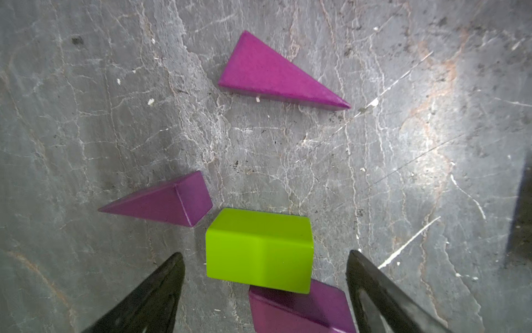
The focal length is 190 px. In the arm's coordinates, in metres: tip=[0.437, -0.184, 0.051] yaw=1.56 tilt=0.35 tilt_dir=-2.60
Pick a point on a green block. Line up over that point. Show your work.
Green block: pixel (259, 245)
Where the gripper would land: (267, 256)
Offset right in the picture: about -0.005 m
Offset up in the picture: about 0.005 m
Picture right, in the arm's axes = (cos(yaw), sin(yaw)) = (cos(1.56), sin(1.56)) = (0.011, 1.000)
Picture up, in the arm's axes = (-sin(yaw), cos(yaw)) = (-1.000, 0.011)
Move = offset right * picture right + offset up * picture up = -0.005 * (0.011, 1.000) + 0.005 * (-1.000, 0.011) = (-0.005, -0.005) m
New position = tip + move = (0.437, -0.184) + (-0.005, -0.005) = (0.432, -0.189) m
Length of the move = sqrt((-0.005)^2 + (-0.005)^2) = 0.007 m
Lined up already (within 0.02 m)? 0.007 < 0.02, so yes
